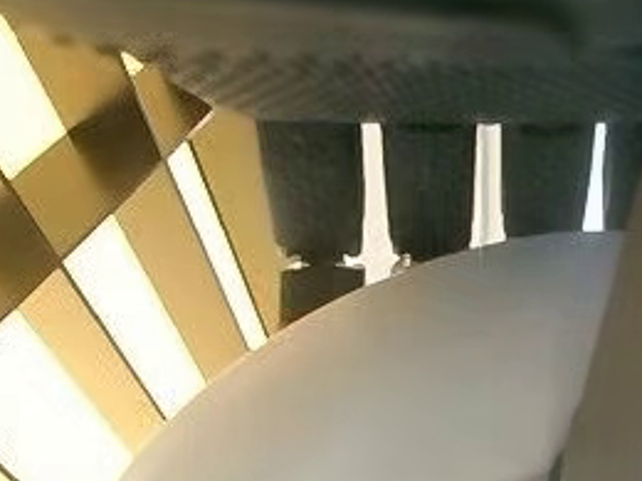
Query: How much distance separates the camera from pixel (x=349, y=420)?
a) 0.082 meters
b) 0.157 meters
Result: a
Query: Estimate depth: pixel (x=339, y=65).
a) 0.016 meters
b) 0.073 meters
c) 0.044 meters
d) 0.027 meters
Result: b
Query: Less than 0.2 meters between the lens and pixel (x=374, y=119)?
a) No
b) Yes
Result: b
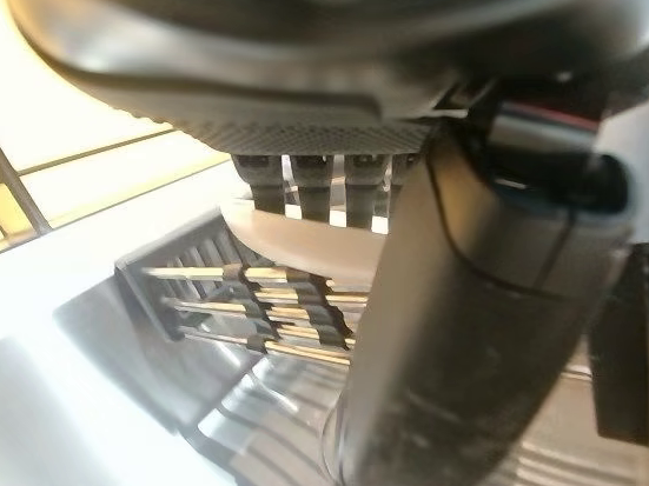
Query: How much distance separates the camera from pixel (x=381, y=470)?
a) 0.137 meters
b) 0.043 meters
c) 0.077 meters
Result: c
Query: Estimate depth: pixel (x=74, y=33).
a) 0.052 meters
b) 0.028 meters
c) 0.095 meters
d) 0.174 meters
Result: a
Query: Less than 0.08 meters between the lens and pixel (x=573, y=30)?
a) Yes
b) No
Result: a
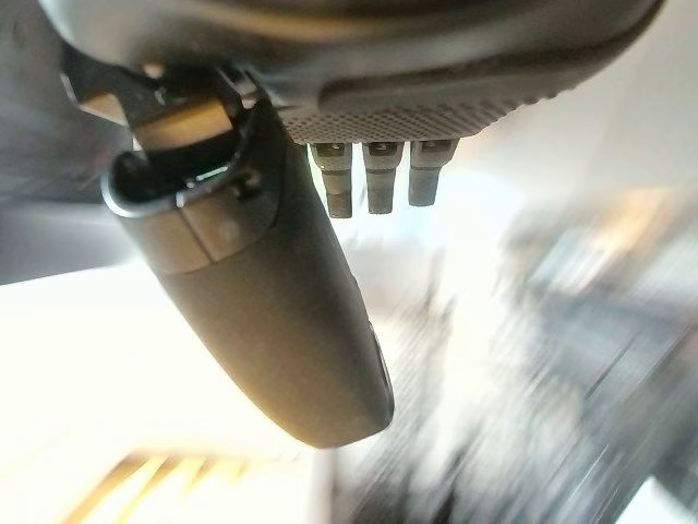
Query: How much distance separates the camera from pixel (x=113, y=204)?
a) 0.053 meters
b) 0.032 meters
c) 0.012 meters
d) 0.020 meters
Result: a
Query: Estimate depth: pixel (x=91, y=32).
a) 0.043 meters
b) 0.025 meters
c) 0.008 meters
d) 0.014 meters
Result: a
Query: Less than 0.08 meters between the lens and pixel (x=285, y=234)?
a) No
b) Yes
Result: b
